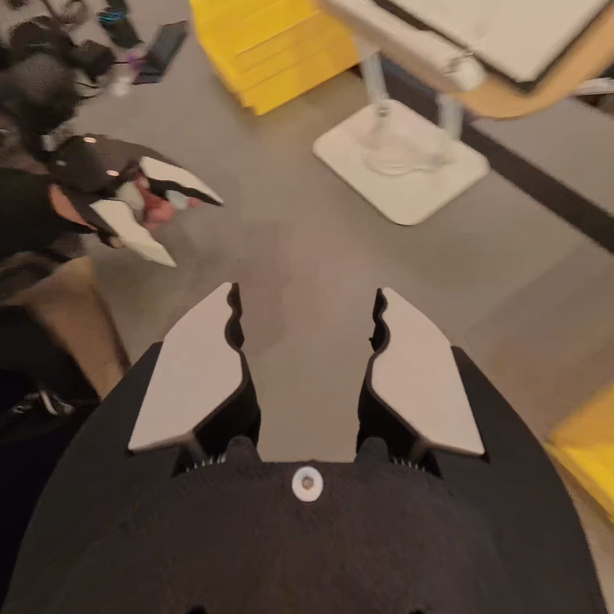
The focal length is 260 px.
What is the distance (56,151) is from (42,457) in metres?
0.334

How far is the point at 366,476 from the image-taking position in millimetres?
50

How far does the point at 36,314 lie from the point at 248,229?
1.190ft

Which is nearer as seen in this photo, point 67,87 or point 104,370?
point 67,87

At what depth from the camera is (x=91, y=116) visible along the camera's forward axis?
567 millimetres

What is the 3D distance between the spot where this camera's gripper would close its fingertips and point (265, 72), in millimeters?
474

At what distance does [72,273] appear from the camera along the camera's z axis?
44.2 centimetres

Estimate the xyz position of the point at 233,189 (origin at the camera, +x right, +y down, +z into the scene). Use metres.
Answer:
(-0.123, -0.197, 0.431)

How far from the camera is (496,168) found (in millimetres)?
372

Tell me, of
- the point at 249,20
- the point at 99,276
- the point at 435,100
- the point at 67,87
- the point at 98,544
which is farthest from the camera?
the point at 249,20

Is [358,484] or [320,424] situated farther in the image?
[320,424]

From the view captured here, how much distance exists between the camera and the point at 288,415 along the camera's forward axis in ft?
0.983

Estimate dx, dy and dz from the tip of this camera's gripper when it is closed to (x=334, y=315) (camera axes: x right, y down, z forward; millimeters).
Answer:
(36, 21, 190)

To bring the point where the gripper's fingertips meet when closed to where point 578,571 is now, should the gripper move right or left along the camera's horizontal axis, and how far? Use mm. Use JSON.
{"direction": "right", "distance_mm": 45}

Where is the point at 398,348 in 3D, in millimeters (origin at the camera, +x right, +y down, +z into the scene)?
(30, 14, 86)

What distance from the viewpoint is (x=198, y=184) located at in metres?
0.308

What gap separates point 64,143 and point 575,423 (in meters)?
0.571

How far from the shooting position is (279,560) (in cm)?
4.0

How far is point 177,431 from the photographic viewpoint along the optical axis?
6.2cm

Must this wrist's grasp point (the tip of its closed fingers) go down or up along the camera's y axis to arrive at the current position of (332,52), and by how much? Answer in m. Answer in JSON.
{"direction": "up", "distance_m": 0.434}

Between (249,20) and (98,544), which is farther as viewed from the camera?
(249,20)

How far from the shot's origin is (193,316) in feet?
0.327

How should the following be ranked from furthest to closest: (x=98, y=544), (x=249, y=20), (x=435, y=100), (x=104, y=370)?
(x=249, y=20), (x=435, y=100), (x=104, y=370), (x=98, y=544)

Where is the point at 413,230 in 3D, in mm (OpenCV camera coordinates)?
(148, -106, 358)

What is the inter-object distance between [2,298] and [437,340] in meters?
1.982

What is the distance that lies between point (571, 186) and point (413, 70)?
28.1 cm

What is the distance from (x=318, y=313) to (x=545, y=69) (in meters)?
0.282
